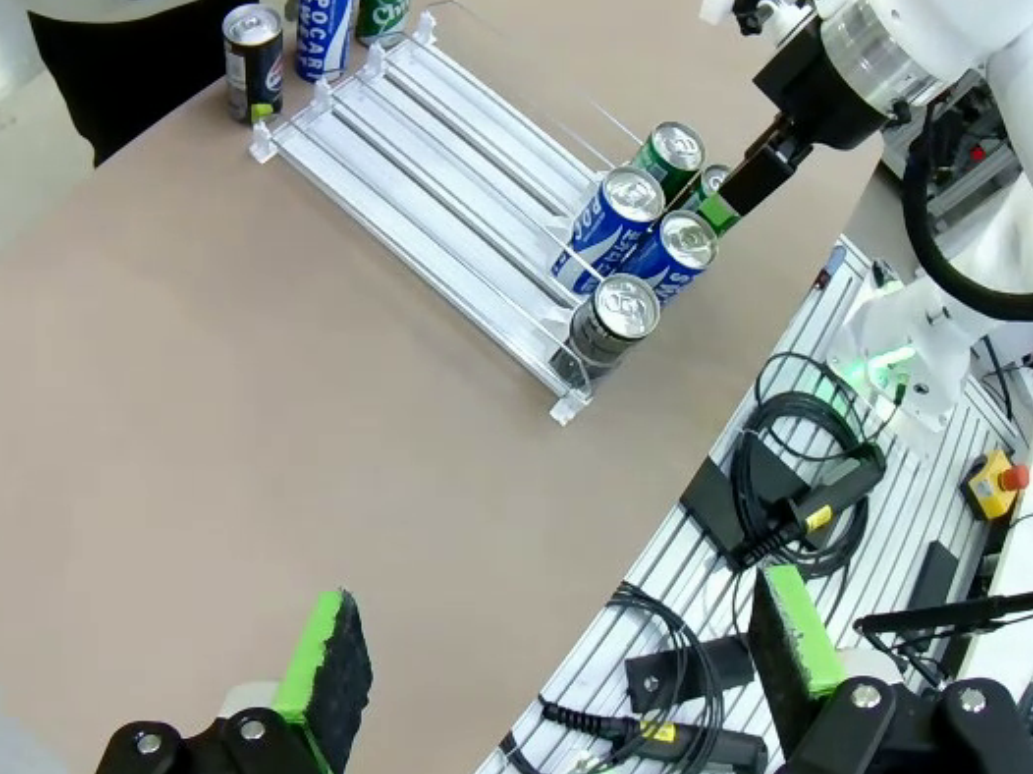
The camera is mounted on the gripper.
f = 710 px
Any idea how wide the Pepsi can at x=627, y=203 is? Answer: approximately 2.0 in
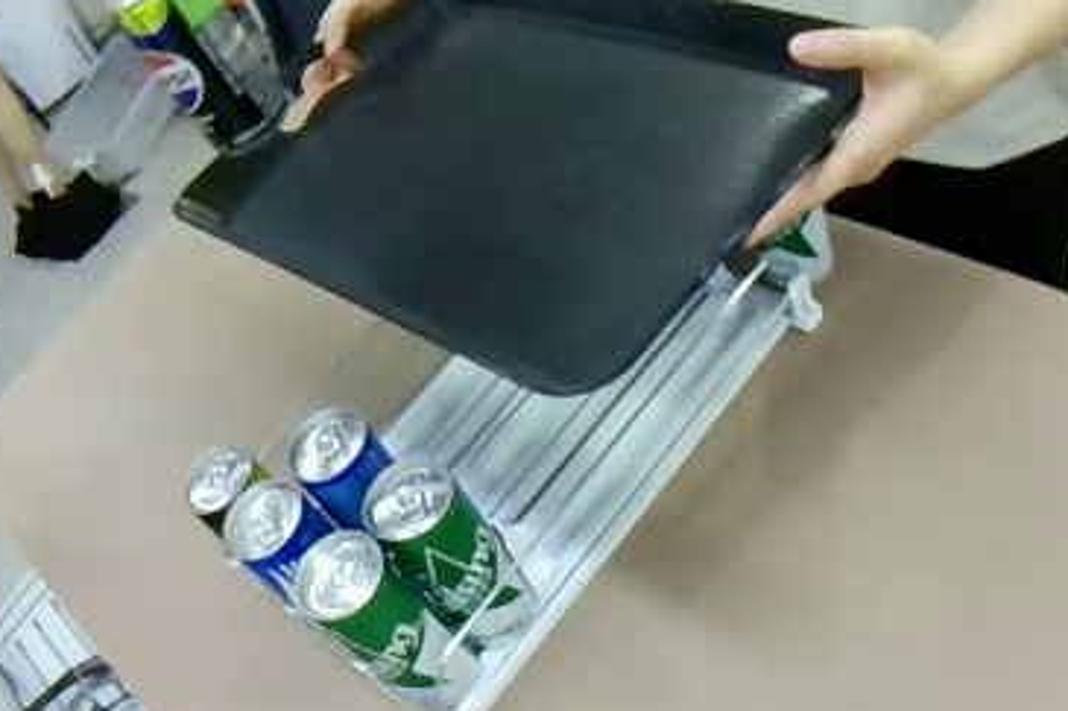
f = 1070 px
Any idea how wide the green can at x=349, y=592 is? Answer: approximately 1.7 in
